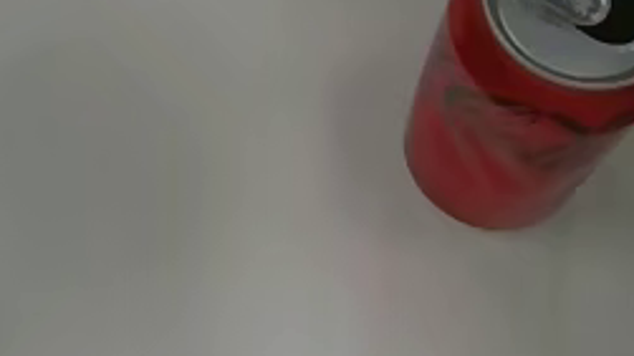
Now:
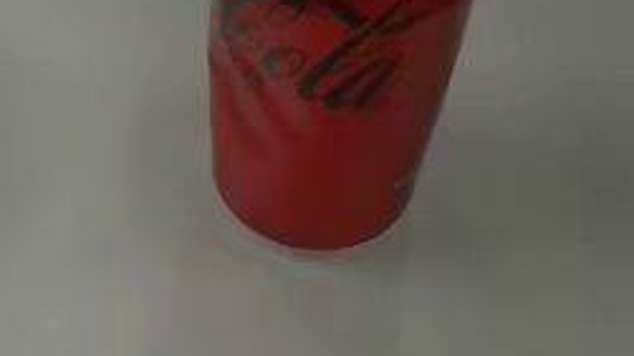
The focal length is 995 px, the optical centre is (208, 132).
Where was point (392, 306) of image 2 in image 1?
[565, 276]
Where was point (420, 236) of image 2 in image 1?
[585, 208]
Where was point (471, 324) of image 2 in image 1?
[631, 289]
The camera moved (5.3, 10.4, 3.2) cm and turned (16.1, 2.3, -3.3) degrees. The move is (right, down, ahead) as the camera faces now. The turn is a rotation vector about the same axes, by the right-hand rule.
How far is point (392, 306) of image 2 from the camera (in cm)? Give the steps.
Same point in image 1: (565, 276)
Lens distortion: small
Without the rotation = (565, 276) rotated by (-16.1, -2.3, 3.3) degrees = (532, 599)
Parallax in y = 599 - 306 = 293 px
Pixels from centre = 599 - 132 = 467 px
Depth = (focal length · move down - pixels from centre · move ahead) / parallax = (995 · 10.4 - 467 · 3.2) / 293 = (10348 - 1494.4) / 293 = 8853.6 / 293 = 30.2 cm
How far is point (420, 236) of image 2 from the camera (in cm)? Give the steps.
Same point in image 1: (585, 208)
Lens distortion: small
Without the rotation = (585, 208) rotated by (-16.1, -2.3, 3.3) degrees = (550, 522)
Parallax in y = 522 - 236 = 286 px
Pixels from centre = 522 - 132 = 390 px
Depth = (focal length · move down - pixels from centre · move ahead) / parallax = (995 · 10.4 - 390 · 3.2) / 286 = (10348 - 1248) / 286 = 9100 / 286 = 31.8 cm
